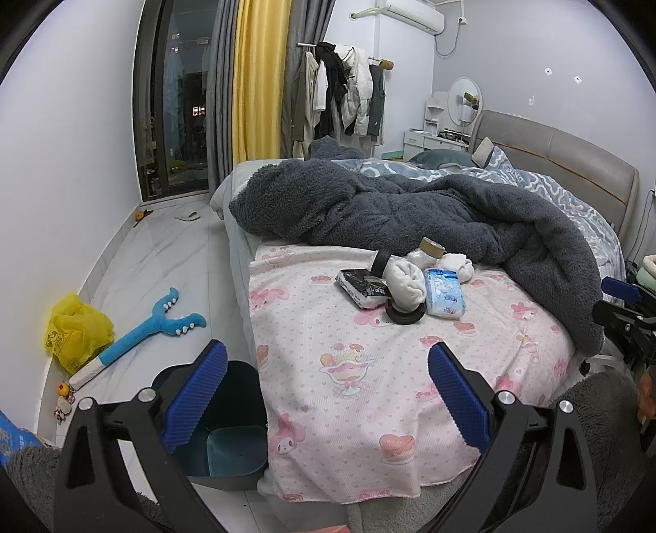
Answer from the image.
[request] Tell me: the brown tape roll at (x=431, y=247) or the clothes rack at (x=344, y=90), which is nearer the camera? Tell me briefly.
[reply] It looks like the brown tape roll is nearer.
[request] Tell me: the black wrapper packet at (x=363, y=287) or the blue claw-shaped toy at (x=151, y=328), which is nearer the camera? Tell me briefly.
[reply] It looks like the black wrapper packet is nearer.
[request] Tell me: pixel (x=160, y=180) or the blue-and-white tissue pack at (x=444, y=298), which is nearer the camera? Tell me briefly.
[reply] It looks like the blue-and-white tissue pack at (x=444, y=298) is nearer.
[request] Tell me: the dark grey fleece blanket at (x=410, y=204) or pixel (x=189, y=158), which is nearer the camera? Tell me briefly.
[reply] It looks like the dark grey fleece blanket at (x=410, y=204) is nearer.
